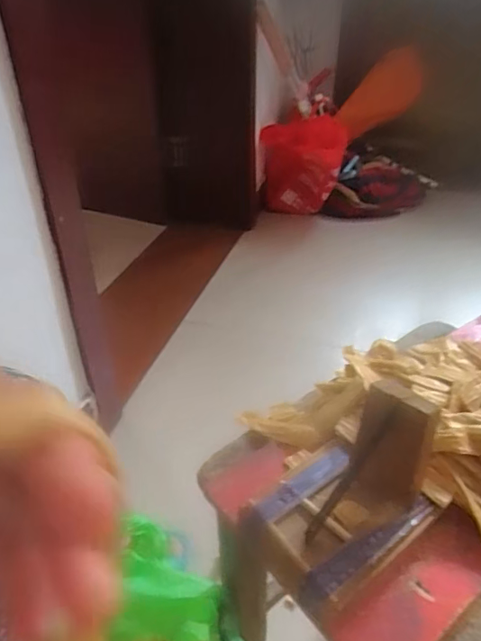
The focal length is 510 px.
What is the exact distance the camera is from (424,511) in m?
0.333

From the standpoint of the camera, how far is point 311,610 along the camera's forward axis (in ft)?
0.947

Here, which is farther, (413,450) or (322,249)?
(322,249)

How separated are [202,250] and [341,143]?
0.653 m

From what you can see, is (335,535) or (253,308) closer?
(335,535)

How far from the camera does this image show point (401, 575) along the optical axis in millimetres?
316

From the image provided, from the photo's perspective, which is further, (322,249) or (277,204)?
(277,204)

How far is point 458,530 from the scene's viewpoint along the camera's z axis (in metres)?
0.339

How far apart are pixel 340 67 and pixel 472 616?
187.9 centimetres

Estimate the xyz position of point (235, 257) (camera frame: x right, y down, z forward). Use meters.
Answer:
(-0.015, -0.197, 1.571)

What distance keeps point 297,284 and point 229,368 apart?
336mm

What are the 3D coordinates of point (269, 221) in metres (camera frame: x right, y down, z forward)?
(0.110, -0.373, 1.894)

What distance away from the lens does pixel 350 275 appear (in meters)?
1.537

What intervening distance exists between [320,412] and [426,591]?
0.497ft

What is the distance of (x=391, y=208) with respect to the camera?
1854mm

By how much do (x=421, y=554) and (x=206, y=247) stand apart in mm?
1332

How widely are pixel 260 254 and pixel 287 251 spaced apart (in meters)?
0.100

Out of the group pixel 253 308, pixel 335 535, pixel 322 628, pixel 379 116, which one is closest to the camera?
pixel 322 628

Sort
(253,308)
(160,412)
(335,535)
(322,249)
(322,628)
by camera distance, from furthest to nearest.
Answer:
(322,249) > (253,308) > (160,412) > (335,535) > (322,628)

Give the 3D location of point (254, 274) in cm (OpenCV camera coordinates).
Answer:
(4.3, -14.2, 154.5)

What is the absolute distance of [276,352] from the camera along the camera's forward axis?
1463 mm

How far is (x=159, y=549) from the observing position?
547 mm

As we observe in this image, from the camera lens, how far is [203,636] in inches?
20.67
